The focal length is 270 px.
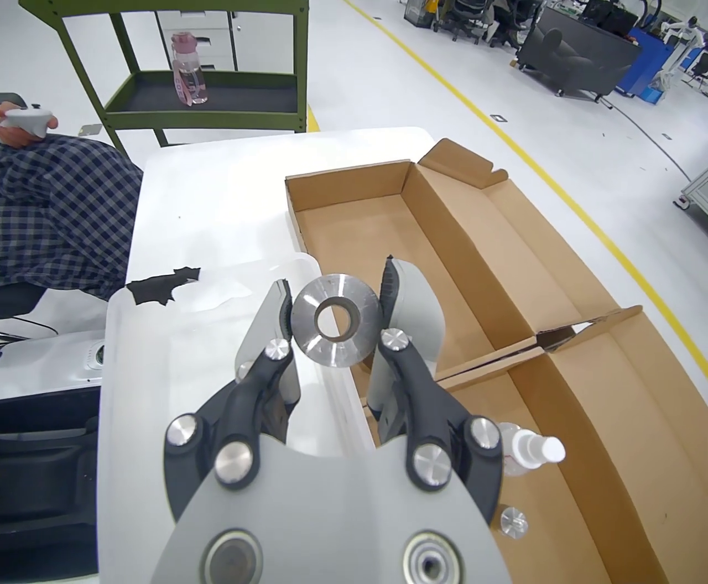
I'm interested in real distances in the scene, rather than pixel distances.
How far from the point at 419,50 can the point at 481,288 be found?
11.555 ft

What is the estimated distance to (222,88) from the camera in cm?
101.4

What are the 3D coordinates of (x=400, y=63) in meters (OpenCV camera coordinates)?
(0.563, -2.098, 2.430)

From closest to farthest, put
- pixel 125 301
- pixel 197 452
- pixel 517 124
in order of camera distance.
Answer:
pixel 197 452 < pixel 125 301 < pixel 517 124

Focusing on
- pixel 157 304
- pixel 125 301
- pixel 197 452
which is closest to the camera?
pixel 197 452

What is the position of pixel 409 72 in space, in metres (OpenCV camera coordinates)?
(0.626, -1.934, 2.339)

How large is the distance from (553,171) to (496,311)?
201.2 centimetres

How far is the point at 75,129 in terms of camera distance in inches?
59.46

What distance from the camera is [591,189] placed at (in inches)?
63.94

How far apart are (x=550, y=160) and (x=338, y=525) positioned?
244.7cm

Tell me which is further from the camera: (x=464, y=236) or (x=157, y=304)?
(x=464, y=236)

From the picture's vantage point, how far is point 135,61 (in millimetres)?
930

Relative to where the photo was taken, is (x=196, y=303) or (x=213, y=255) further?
(x=213, y=255)

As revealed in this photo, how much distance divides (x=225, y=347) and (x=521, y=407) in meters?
0.36

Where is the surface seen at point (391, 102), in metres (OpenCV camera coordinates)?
(0.381, -1.387, 1.984)

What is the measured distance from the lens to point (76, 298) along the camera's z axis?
2.963 feet

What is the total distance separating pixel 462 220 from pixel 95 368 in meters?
0.70

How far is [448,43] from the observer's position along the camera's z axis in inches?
117.05

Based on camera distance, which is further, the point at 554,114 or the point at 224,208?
the point at 554,114

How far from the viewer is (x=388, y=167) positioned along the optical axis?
1.377ft

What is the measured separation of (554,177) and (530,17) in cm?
315.6

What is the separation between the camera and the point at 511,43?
10.503 ft

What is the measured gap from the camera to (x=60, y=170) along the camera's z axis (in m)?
0.42
